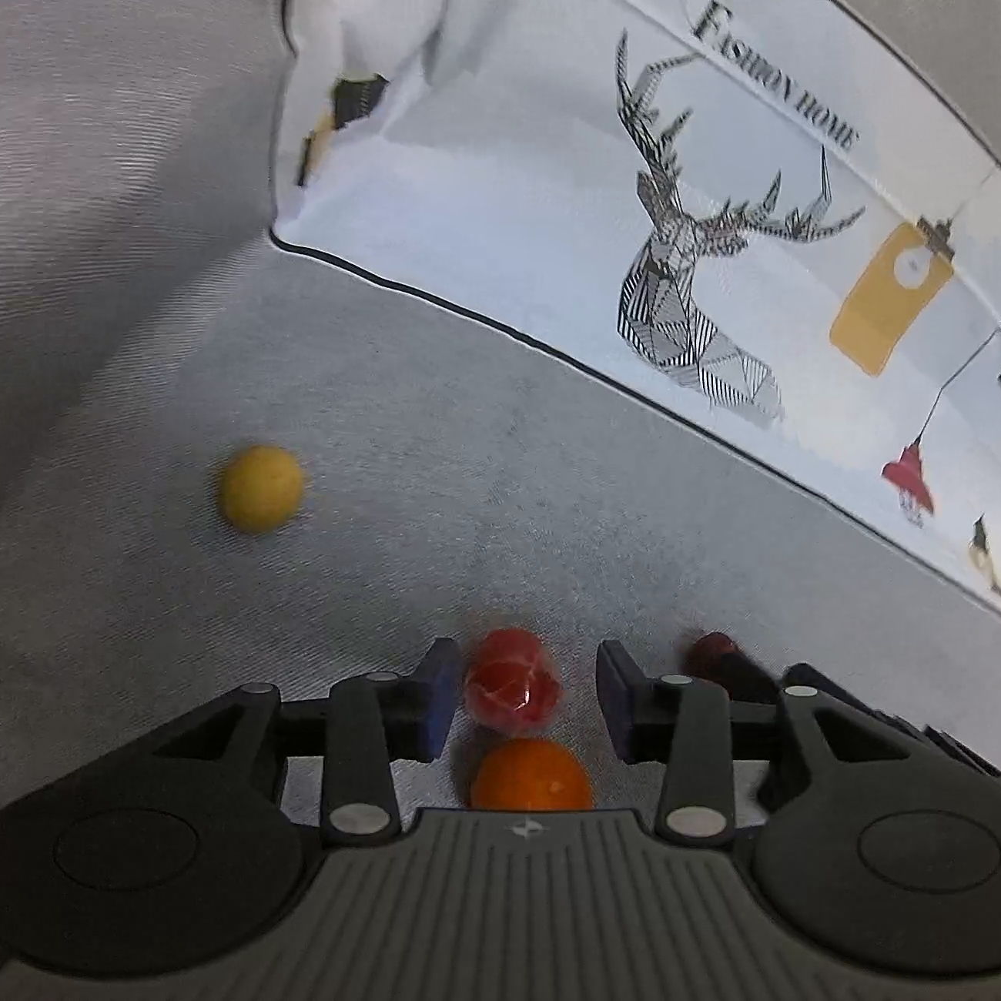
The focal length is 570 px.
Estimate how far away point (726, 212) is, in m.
0.299
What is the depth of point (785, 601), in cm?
26.8
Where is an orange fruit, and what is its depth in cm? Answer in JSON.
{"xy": [531, 775], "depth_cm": 15.7}
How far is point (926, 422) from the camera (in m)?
0.374
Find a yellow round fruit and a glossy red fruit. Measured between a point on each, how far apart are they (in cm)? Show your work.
Yellow round fruit: at (260, 489), depth ≈ 16.0 cm
Glossy red fruit: at (510, 687), depth ≈ 16.5 cm
Offset in the image plane ≈ 9.6 cm
Depth offset = 16.5 - 16.0 = 0.5 cm
Distance = sqrt(offset in the image plane^2 + depth offset^2) = sqrt(9.6^2 + 0.5^2) = 9.6 cm
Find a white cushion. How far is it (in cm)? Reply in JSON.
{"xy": [702, 230], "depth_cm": 30.4}
